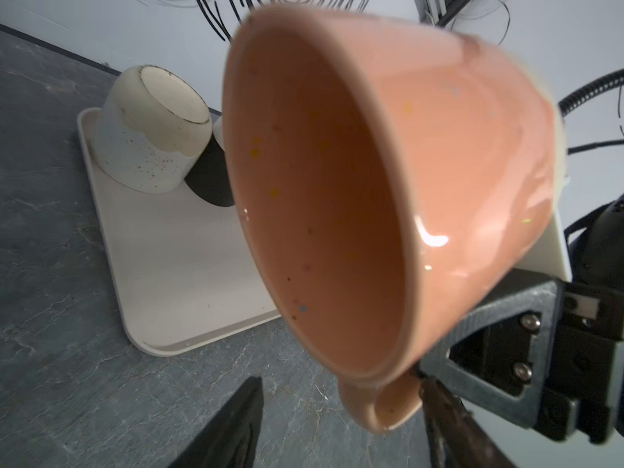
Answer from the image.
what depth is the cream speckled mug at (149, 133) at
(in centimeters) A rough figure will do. 24
